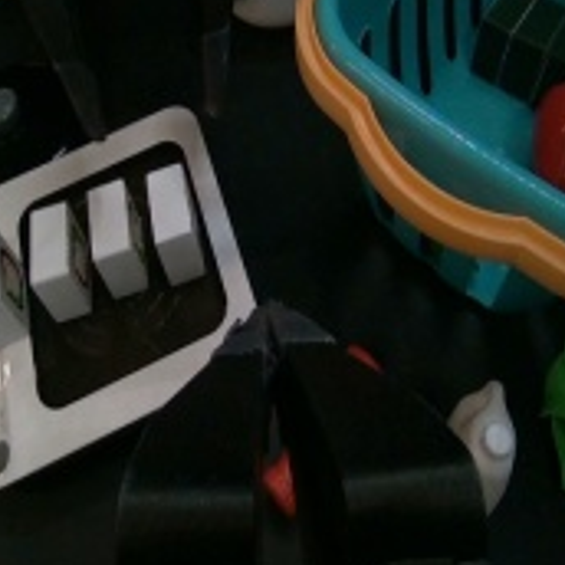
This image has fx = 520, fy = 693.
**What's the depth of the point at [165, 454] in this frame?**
Approximately 3.0 in

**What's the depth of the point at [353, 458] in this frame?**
Approximately 3.1 in

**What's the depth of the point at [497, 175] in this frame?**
Approximately 7.7 in

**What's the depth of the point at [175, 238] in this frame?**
Approximately 10.2 in

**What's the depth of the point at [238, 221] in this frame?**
Approximately 13.2 in

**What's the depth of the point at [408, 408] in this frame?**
Approximately 3.6 in

